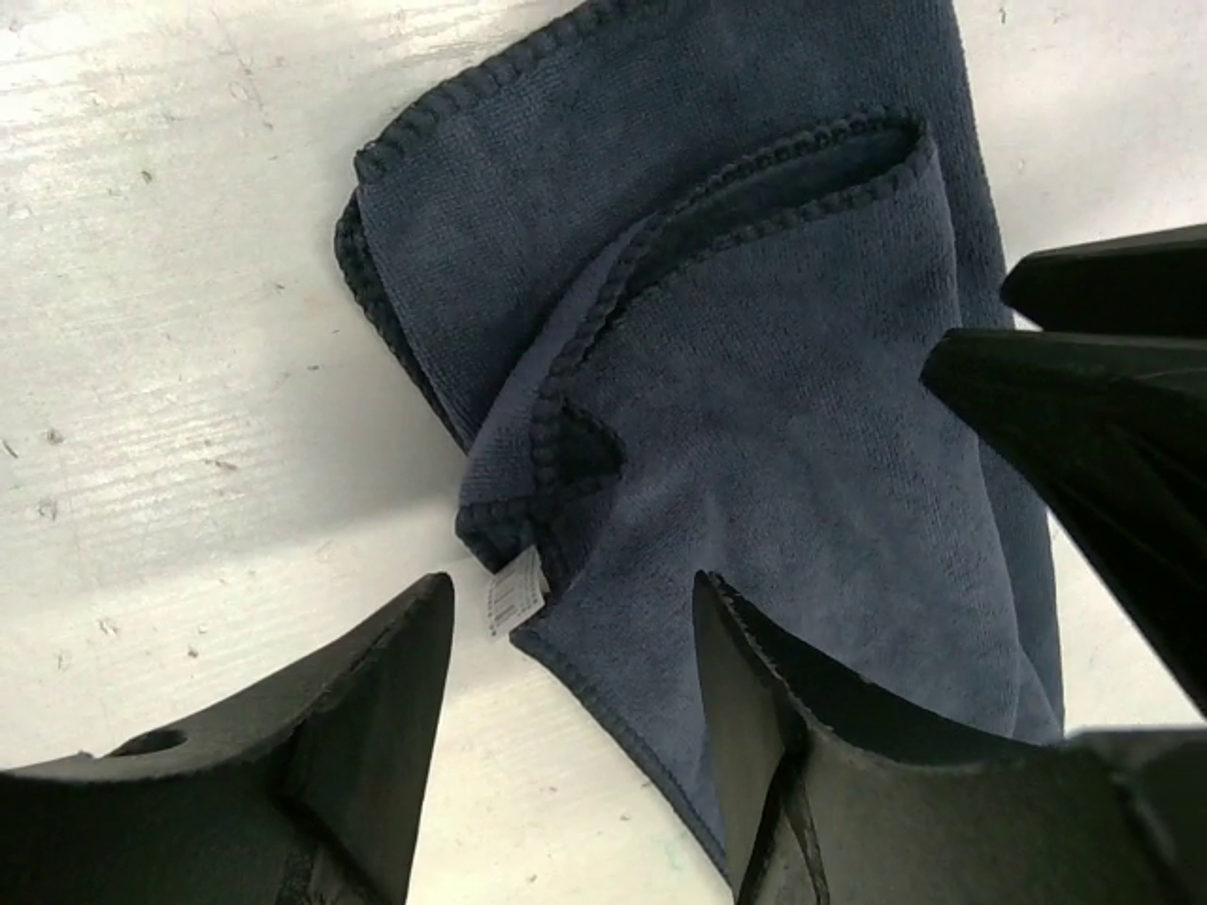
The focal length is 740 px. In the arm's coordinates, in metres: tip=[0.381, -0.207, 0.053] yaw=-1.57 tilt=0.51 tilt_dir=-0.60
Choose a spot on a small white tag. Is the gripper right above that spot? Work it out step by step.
Small white tag: at (513, 594)
Spot straight below the gripper: (564, 557)
Gap right in the image ≈ -0.010 m
Gap up in the image ≈ -0.015 m
Image right, in the arm's axes = (cos(yaw), sin(yaw)) = (cos(-1.57), sin(-1.57)) = (0.001, -1.000)
Image up, in the arm's axes = (-sin(yaw), cos(yaw)) = (1.000, 0.001)
Move = gap right * image right + gap up * image up = -0.010 * (0.001, -1.000) + (-0.015) * (1.000, 0.001) = (-0.015, 0.010) m
Target = tip + move = (0.381, -0.207) + (-0.015, 0.010) = (0.366, -0.197) m
Length of the move = sqrt((-0.015)^2 + 0.010^2) = 0.018 m
Lined up (within 0.02 m)? 0.018 < 0.02, so yes
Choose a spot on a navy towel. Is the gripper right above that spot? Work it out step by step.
Navy towel: at (668, 249)
Spot straight below the gripper: (564, 557)
Gap right in the image ≈ 0.029 m
Gap up in the image ≈ 0.059 m
Image right, in the arm's axes = (cos(yaw), sin(yaw)) = (cos(-1.57), sin(-1.57)) = (0.001, -1.000)
Image up, in the arm's axes = (-sin(yaw), cos(yaw)) = (1.000, 0.001)
Move = gap right * image right + gap up * image up = 0.029 * (0.001, -1.000) + 0.059 * (1.000, 0.001) = (0.059, -0.029) m
Target = tip + move = (0.381, -0.207) + (0.059, -0.029) = (0.440, -0.236) m
Length of the move = sqrt(0.059^2 + (-0.029)^2) = 0.066 m
Lined up (within 0.02 m)? 0.066 >= 0.02, so no
